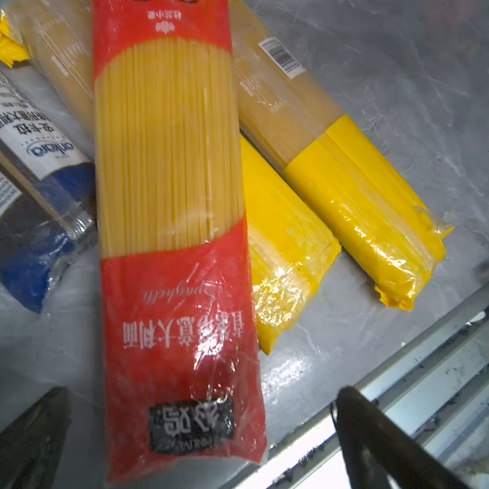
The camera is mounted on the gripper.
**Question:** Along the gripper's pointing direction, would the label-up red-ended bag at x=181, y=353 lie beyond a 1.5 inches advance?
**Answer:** no

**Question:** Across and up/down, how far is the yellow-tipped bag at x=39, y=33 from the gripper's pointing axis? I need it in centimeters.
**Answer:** left by 9.8 centimeters / up by 12.3 centimeters

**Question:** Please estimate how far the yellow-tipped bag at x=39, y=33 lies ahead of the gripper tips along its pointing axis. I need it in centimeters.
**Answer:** 14.4 centimeters

